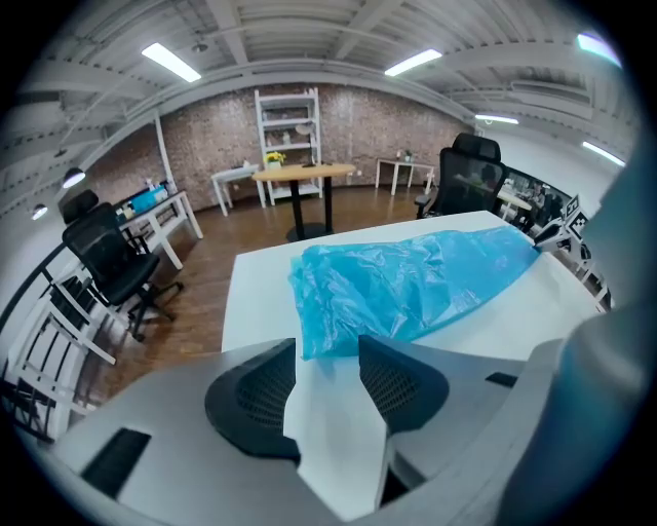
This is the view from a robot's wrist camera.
Please tell me the depth of point (283, 203) as seen from the camera. Round it. Answer: 2.8 meters
depth check: point (208, 251) vs point (257, 334), which is farther Answer: point (208, 251)
How far off is point (323, 156) from whoever took this picture? Round it. Answer: 3.0 meters
Tell me the distance from the camera to point (266, 236). Round it. Answer: 1.9 meters
Please determine whether point (461, 295) is closer to the camera than point (226, 275). Answer: yes
Next, the distance between point (323, 156) and point (283, 203). Round it. Answer: 1.4 meters
